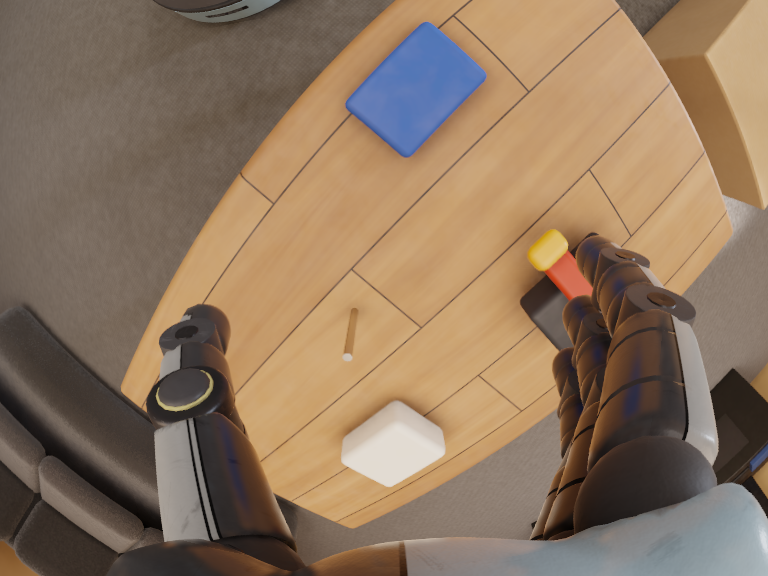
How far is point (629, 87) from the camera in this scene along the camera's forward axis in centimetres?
31.9

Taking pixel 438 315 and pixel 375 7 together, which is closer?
pixel 438 315

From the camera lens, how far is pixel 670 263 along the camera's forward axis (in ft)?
1.367

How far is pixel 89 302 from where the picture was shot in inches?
52.21

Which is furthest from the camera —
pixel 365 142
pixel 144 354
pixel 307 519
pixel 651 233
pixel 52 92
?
pixel 307 519

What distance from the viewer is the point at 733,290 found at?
1297mm

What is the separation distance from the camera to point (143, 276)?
127.1cm

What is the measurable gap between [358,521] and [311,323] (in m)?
0.521

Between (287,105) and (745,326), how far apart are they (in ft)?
9.024

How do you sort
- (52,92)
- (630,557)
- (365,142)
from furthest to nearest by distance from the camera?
(52,92) → (365,142) → (630,557)

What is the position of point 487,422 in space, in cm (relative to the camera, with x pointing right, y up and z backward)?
(16.8, -21.9, -53.4)

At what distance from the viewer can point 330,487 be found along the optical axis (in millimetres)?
612

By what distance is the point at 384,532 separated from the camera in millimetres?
2071

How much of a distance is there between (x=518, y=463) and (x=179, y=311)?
6.321 feet

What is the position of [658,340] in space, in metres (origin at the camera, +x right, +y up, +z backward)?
(0.060, -0.011, -0.061)

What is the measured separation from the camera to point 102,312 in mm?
1348

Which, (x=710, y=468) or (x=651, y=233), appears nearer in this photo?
(x=710, y=468)

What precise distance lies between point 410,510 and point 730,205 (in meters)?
2.495

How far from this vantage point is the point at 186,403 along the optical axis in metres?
0.087

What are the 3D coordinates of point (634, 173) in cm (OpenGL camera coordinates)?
(32.5, 14.9, -36.6)

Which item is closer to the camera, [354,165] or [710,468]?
[710,468]

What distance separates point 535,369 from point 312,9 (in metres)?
1.182

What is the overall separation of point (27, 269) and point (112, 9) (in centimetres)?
140.9
